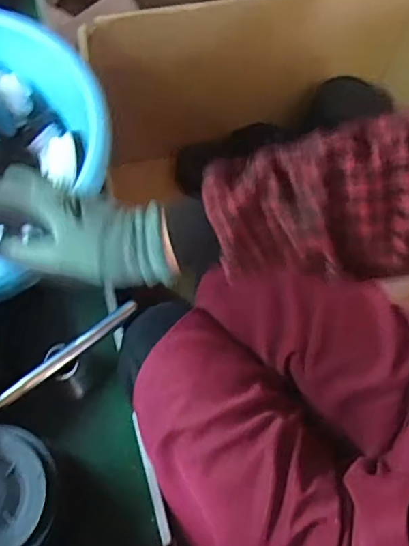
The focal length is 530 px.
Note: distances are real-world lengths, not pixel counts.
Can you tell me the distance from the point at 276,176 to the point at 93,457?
0.36 metres

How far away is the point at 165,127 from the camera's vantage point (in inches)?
46.66

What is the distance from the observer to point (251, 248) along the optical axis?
0.39m

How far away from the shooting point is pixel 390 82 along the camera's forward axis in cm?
116.6

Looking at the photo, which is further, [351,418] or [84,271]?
[351,418]

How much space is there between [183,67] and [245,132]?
24.1 centimetres

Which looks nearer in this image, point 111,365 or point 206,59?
point 111,365

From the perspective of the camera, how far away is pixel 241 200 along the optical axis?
1.213 ft

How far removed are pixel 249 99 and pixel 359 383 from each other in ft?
2.59

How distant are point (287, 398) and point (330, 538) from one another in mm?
138

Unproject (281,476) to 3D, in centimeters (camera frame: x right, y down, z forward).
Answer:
(7.2, 18.9, 48.7)

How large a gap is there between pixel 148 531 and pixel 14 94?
0.52 m

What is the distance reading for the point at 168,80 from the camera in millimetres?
1049

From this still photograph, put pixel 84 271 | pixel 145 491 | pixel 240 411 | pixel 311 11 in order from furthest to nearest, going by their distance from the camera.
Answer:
pixel 311 11, pixel 145 491, pixel 240 411, pixel 84 271

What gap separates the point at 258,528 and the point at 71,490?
0.20 meters

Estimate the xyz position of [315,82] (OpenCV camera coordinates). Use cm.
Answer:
(21.7, -37.6, 115.4)

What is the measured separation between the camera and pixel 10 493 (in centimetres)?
43.0

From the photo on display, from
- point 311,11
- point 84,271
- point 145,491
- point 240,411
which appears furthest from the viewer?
point 311,11

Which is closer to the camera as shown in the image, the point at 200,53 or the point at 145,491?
the point at 145,491

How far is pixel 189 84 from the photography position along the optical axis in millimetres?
1075

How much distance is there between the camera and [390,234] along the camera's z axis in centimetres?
37.6

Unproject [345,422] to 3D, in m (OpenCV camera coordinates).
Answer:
(0.141, 0.152, 0.539)

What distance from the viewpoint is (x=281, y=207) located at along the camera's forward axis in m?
0.37
